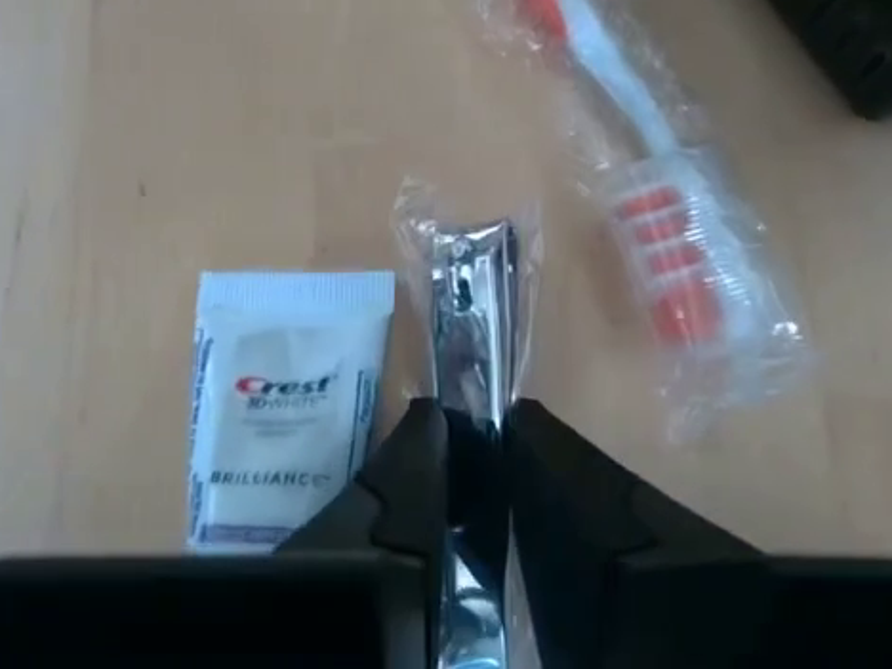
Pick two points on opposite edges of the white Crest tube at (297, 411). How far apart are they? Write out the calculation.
True span ≈ 3.1 cm
Edge pixels: (191, 406), (374, 415)
Span in the image = √((374 − 191)² + (415 − 406)²) = 183 px
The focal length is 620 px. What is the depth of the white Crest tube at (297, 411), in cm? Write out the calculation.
Depth = focal length × true span / span in the image = 620 × 3.1 / 183 = 10.5 cm
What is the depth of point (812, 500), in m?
0.105
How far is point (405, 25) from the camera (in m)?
0.122
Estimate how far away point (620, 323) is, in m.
0.111
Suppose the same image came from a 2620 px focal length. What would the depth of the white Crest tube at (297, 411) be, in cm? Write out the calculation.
Depth = focal length × true span / span in the image = 2620 × 3.1 / 183 = 44.4 cm
